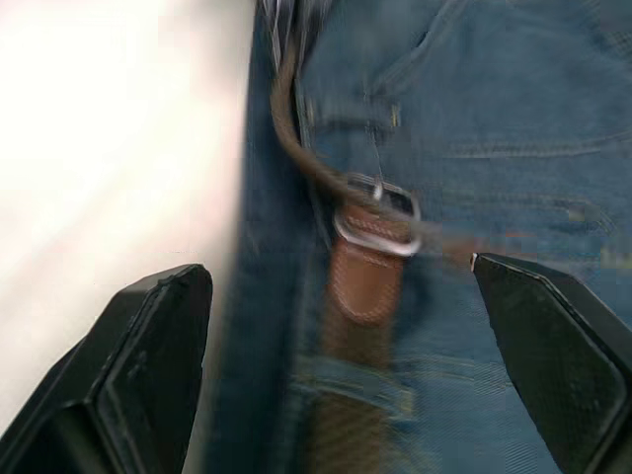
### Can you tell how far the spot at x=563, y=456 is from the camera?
0.066 meters

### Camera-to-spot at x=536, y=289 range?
0.074 meters

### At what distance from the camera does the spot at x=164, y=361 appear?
0.069 meters

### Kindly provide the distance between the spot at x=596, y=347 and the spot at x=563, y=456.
0.022 meters

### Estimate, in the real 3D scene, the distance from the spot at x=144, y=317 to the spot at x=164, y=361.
0.009 meters

